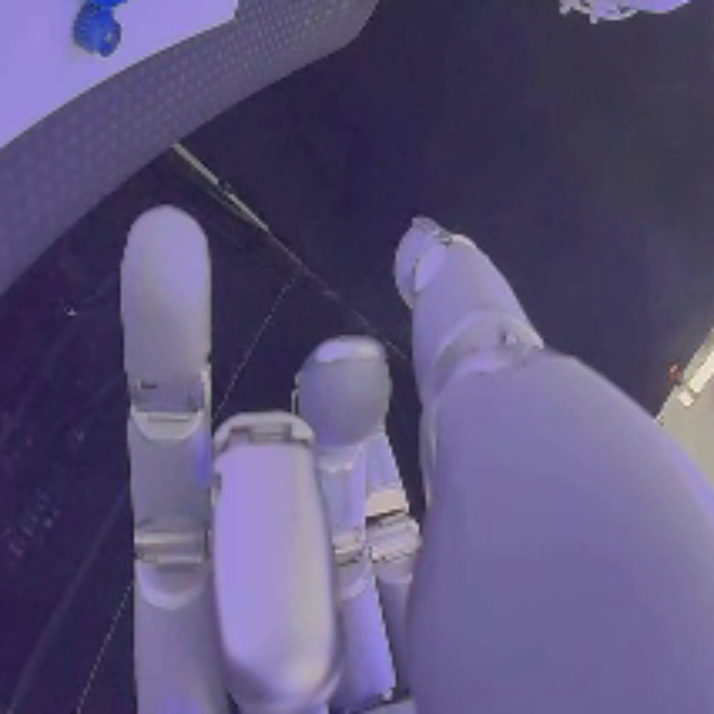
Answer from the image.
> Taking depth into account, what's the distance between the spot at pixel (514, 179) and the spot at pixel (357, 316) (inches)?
17.1
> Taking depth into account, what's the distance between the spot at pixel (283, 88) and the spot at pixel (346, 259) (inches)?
12.9
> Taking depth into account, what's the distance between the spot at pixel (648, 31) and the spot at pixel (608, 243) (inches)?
16.9
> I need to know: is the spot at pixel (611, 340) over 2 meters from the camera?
No.
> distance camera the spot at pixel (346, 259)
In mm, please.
1022
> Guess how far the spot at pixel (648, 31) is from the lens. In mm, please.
812
